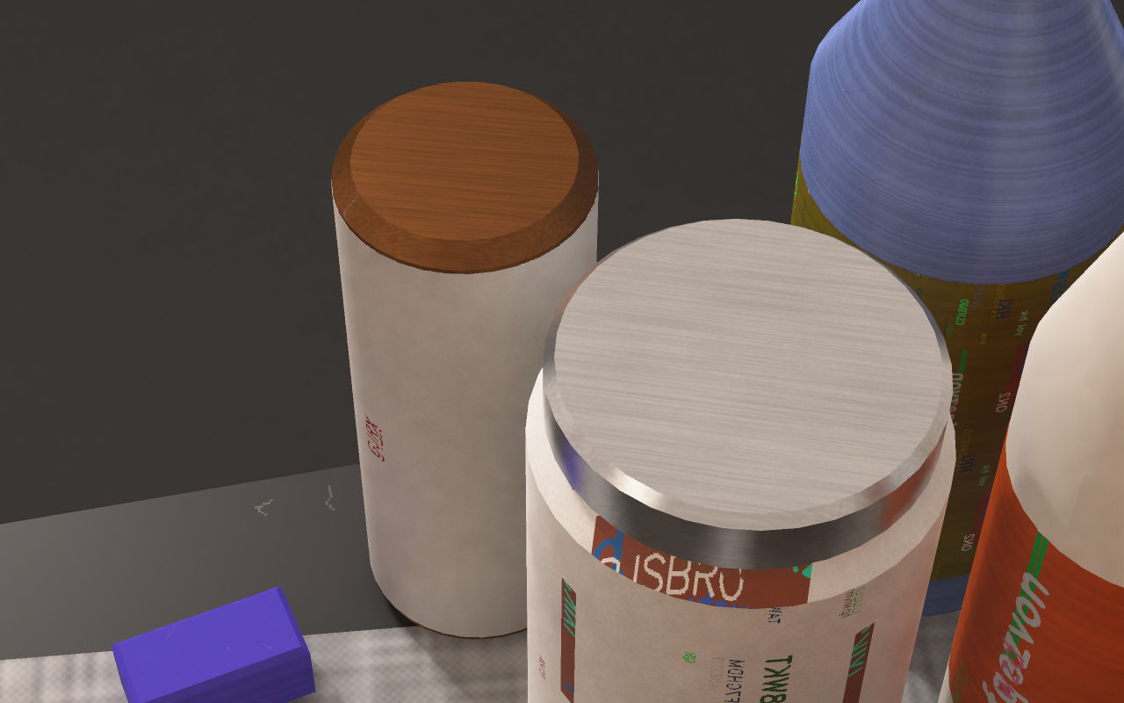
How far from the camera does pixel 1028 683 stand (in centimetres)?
42.0

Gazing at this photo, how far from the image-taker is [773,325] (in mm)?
381

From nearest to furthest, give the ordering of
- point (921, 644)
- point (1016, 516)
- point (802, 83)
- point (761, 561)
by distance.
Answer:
1. point (761, 561)
2. point (1016, 516)
3. point (921, 644)
4. point (802, 83)

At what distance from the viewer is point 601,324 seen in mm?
381

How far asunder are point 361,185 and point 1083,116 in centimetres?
13.9

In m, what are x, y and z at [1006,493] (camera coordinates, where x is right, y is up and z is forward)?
(0.082, -0.026, 0.403)

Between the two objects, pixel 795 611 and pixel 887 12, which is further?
pixel 887 12

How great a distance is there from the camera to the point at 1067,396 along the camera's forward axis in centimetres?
37.3

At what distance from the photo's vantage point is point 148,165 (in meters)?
1.491

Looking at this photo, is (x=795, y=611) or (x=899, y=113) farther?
(x=899, y=113)

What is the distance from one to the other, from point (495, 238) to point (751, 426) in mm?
73

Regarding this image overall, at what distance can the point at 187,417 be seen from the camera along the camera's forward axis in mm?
1345

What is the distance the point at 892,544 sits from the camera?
37.2cm

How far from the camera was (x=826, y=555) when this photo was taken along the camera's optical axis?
36.3cm

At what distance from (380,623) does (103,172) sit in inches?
40.33

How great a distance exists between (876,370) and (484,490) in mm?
118

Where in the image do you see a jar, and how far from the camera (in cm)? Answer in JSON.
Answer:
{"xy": [734, 473], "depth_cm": 35.9}

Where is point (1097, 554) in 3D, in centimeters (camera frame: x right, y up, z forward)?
(9.4, -3.6, 38.2)
